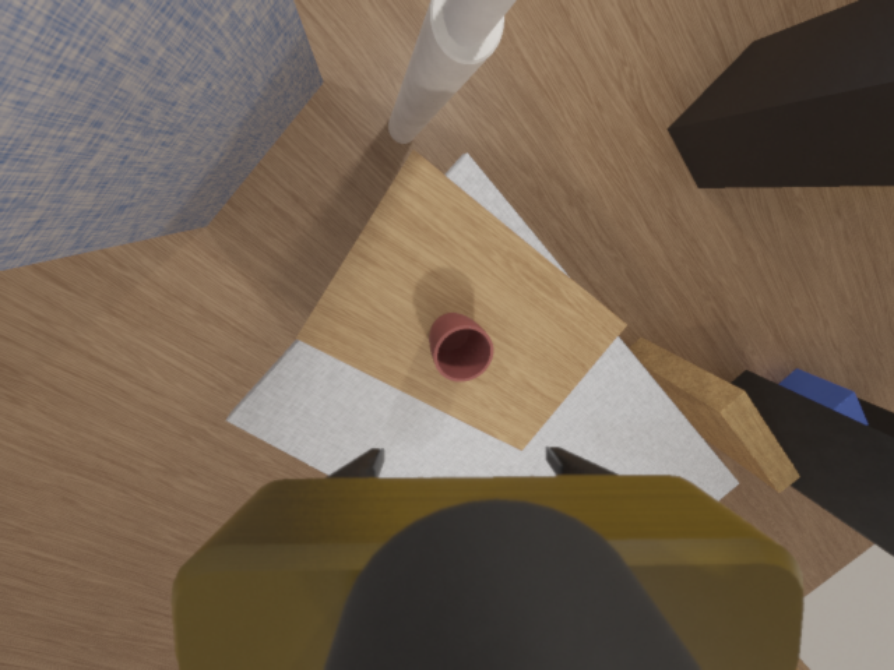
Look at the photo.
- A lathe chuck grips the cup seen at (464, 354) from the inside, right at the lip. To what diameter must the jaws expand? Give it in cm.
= 7.8
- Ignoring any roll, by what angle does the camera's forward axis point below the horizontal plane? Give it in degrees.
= 65
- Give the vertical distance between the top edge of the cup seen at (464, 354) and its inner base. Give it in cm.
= 8.3
